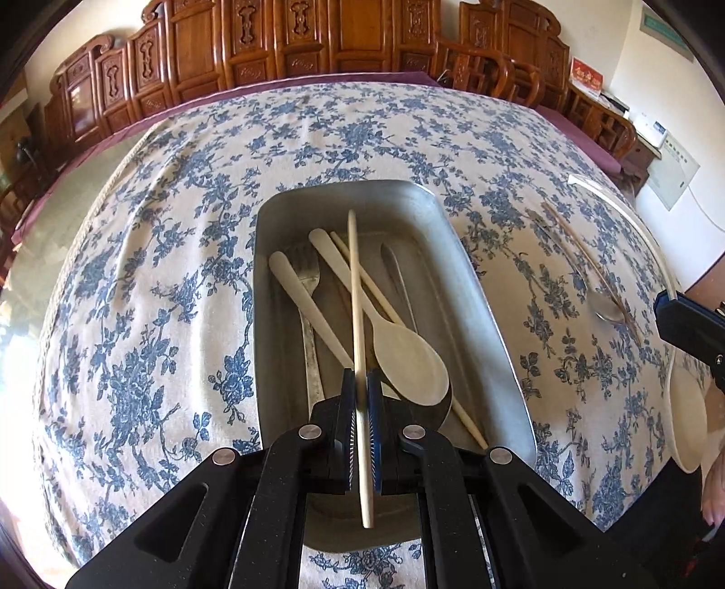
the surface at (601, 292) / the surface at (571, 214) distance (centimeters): 12.7
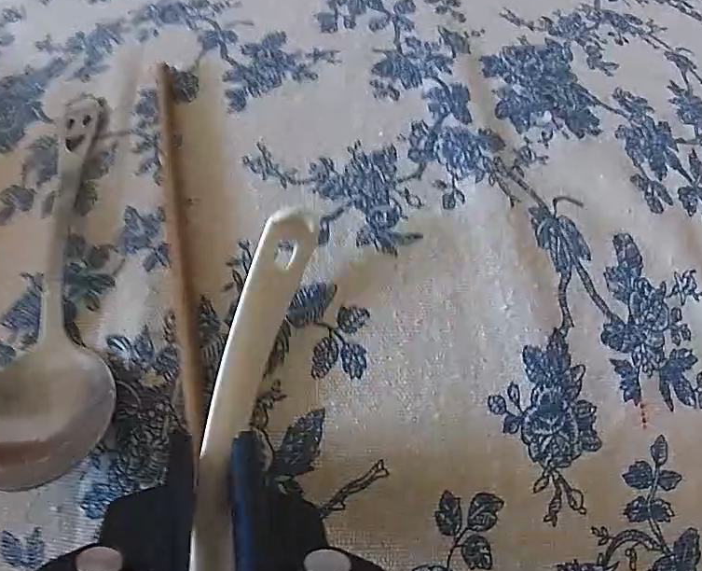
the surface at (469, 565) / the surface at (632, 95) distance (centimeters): 20.0
